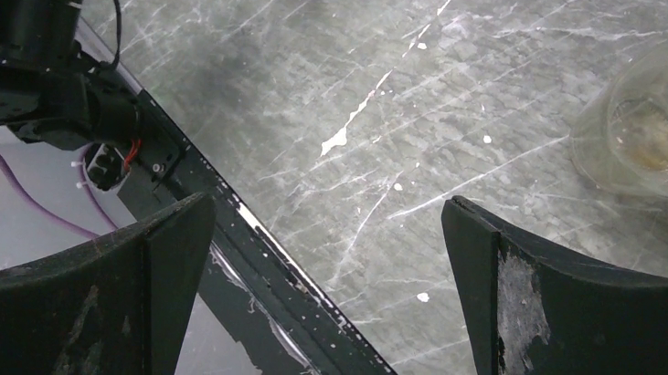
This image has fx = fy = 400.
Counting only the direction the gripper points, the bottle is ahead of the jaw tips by 120 millimetres.
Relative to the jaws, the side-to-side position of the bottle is 232 millimetres to the right.
